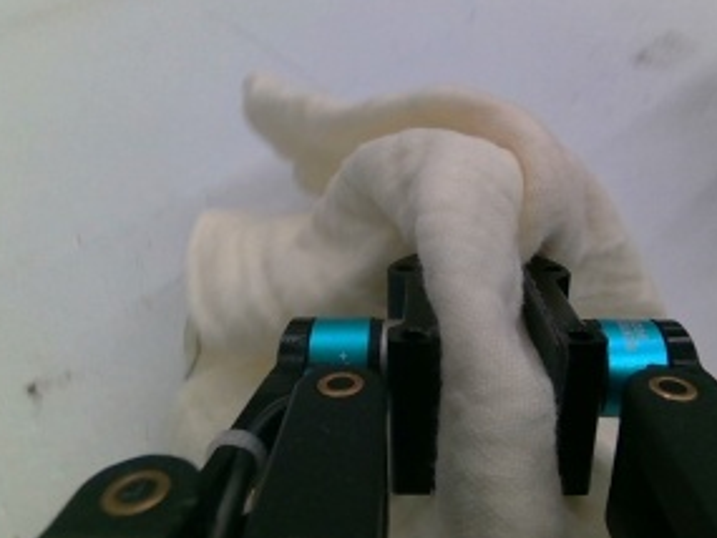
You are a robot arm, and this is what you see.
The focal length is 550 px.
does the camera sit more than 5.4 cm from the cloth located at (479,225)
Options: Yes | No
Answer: Yes
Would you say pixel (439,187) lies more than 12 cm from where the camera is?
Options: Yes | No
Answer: No
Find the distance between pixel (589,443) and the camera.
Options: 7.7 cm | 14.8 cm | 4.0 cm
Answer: 7.7 cm
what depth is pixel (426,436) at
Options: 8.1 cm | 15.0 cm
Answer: 8.1 cm
